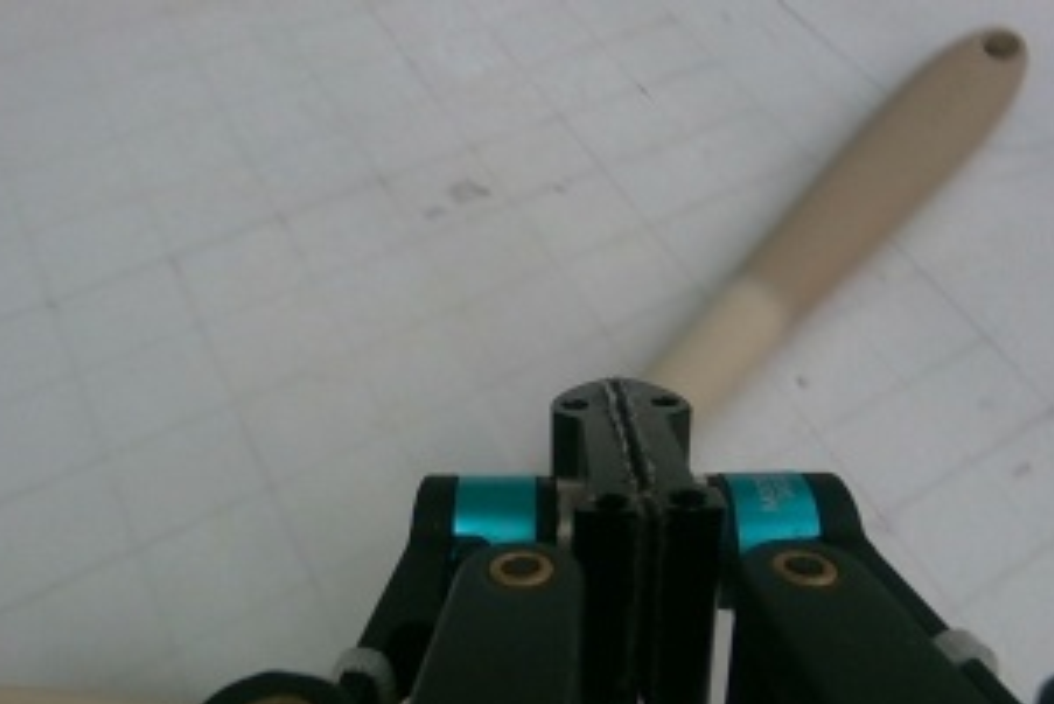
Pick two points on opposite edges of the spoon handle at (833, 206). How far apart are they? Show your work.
True span ≈ 2.2 cm
Edge pixels: (809, 182), (876, 249)
Apparent span = √((876 - 809)² + (249 - 182)²) = 95 px
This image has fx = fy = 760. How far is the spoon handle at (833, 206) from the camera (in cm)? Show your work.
Depth = focal length × true span / apparent span = 760 × 2.2 / 95 = 17.6 cm
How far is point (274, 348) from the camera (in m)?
0.149
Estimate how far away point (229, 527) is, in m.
0.131
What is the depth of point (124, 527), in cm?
13.1
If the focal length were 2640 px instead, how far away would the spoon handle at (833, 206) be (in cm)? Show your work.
Depth = focal length × true span / apparent span = 2640 × 2.2 / 95 = 61.1 cm
